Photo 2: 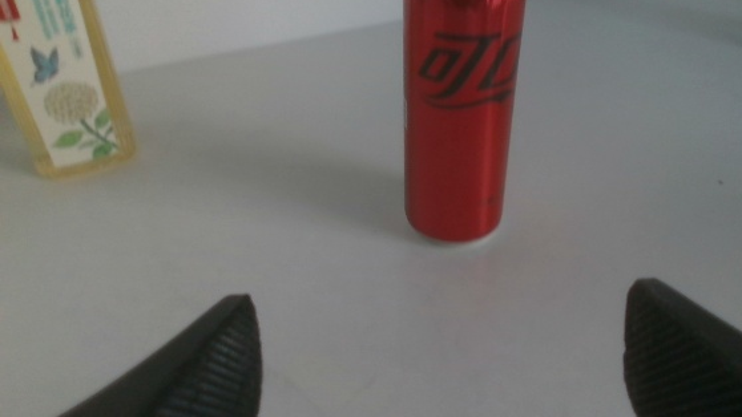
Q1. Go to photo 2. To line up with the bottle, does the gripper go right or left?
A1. left

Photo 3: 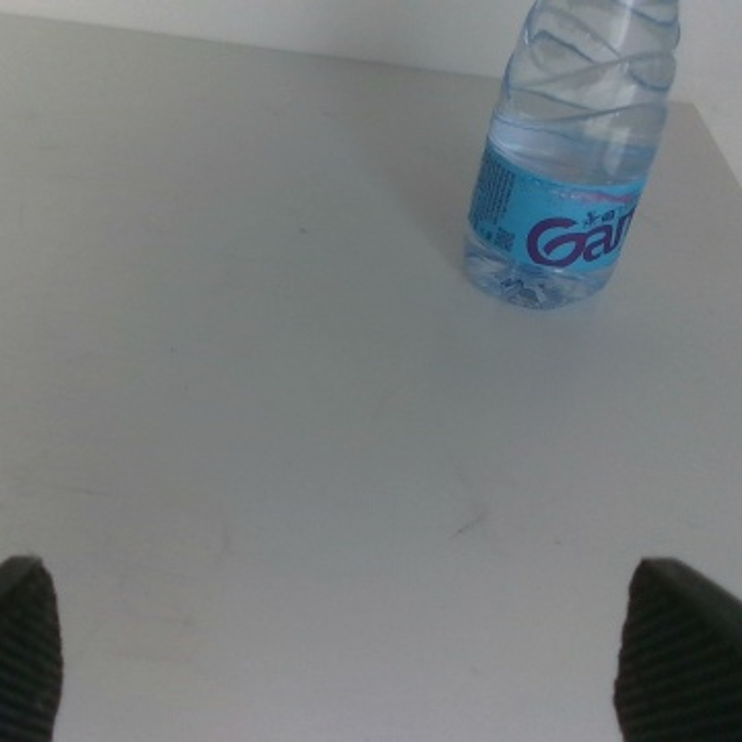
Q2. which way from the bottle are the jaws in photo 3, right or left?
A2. left

